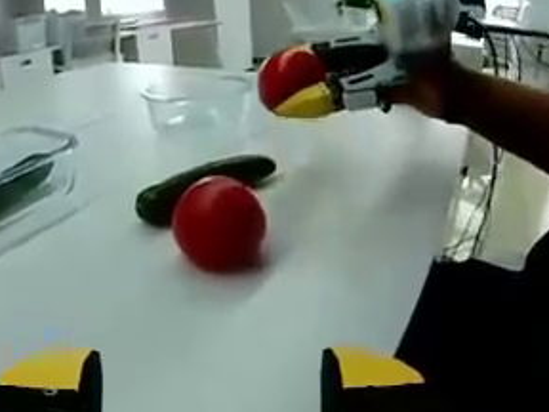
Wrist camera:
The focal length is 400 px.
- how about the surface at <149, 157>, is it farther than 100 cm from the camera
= No
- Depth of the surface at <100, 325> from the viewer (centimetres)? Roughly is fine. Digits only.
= 24
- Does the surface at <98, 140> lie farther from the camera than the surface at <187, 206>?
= Yes
